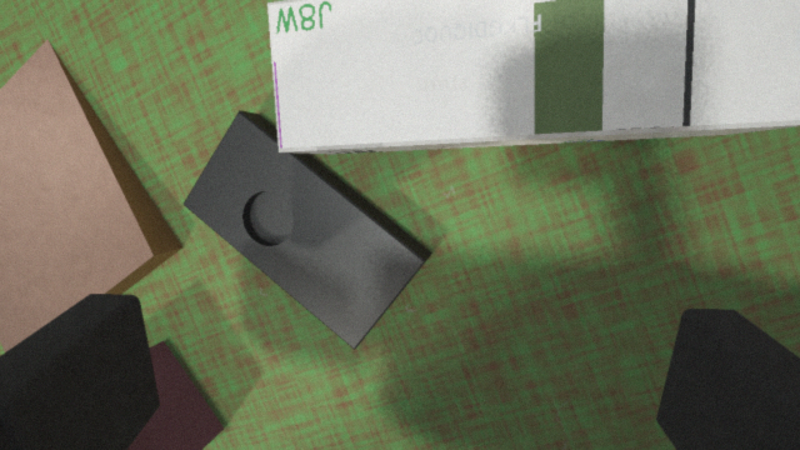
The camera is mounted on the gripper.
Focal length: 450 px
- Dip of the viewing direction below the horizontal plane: 75°
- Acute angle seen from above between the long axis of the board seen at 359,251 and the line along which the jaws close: 36°
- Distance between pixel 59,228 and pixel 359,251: 0.10 m
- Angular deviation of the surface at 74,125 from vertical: 81°
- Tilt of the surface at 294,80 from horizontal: 0°
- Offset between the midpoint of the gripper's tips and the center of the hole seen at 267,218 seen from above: 0.05 m
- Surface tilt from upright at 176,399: 0°
